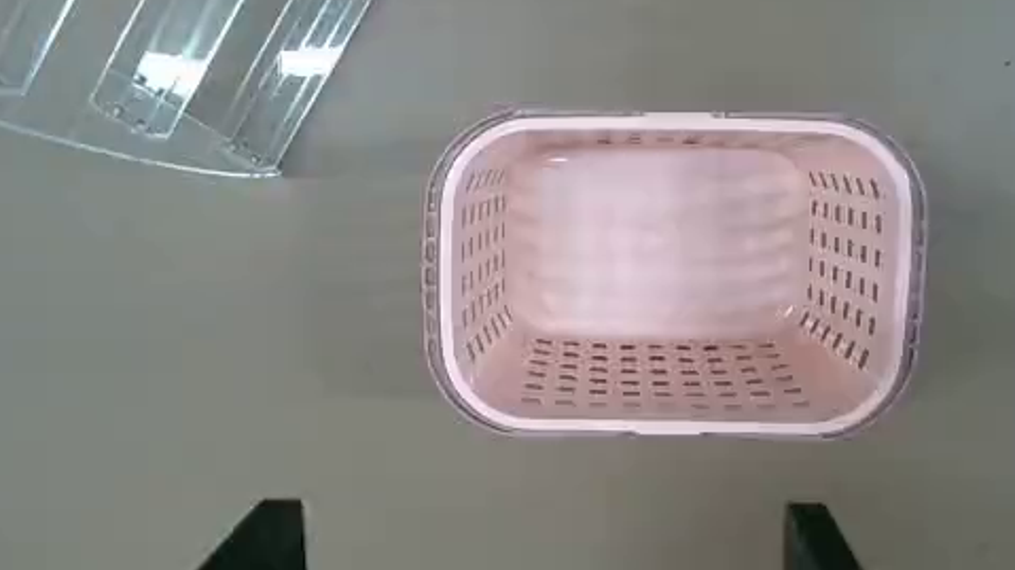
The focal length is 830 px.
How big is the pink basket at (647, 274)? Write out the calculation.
Physical size ≈ 30.0 cm
Edge pixels: (424, 270), (922, 278)
Size in pixels = sqrt((922 - 424)^2 + (278 - 270)^2) = 498 px
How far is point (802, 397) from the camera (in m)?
0.547
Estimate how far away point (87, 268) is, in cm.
67.5
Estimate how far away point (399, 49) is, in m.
0.648
